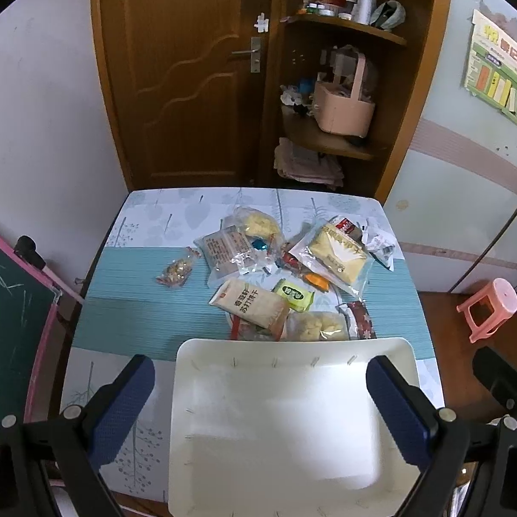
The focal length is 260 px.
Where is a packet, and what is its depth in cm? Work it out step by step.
Position in the image: (236, 297)
Endpoints: (244, 319), (261, 288)
Size in the image = sqrt((261 - 244)^2 + (319 - 288)^2) = 35 px
Physical size ≈ 5.9 cm
Depth = focal length * physical size / size in the image = 260 * 5.9 / 35 = 43.8 cm
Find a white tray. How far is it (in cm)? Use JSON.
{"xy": [283, 444], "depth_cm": 31.7}
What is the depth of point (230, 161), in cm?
138.0
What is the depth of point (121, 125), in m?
1.118
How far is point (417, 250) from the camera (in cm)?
100.6
